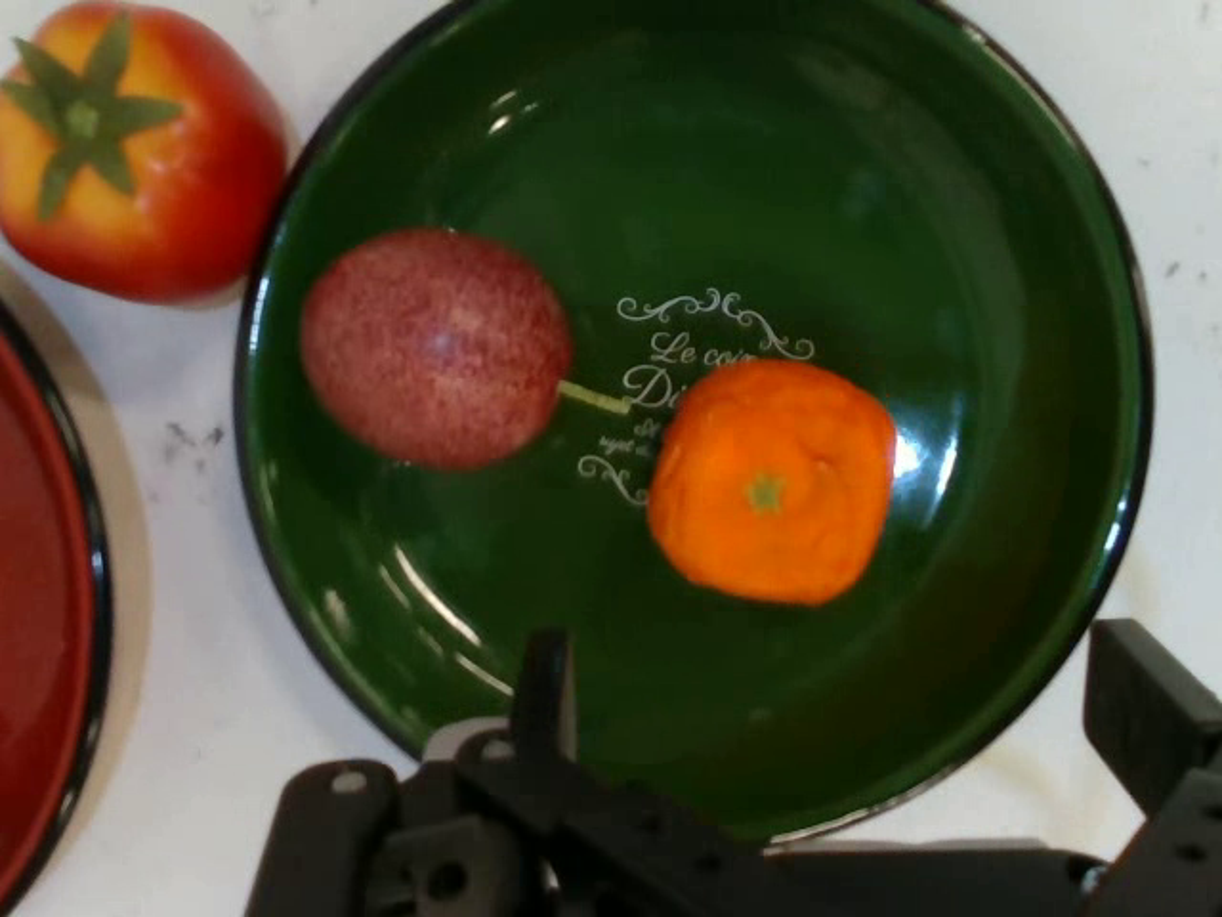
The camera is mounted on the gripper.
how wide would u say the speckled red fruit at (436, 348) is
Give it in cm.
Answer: 6.4 cm
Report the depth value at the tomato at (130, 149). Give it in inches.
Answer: 10.8 in
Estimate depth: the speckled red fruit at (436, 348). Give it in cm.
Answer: 26.7 cm
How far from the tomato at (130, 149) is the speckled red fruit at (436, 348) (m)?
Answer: 0.087 m
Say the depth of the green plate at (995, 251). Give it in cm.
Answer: 30.1 cm
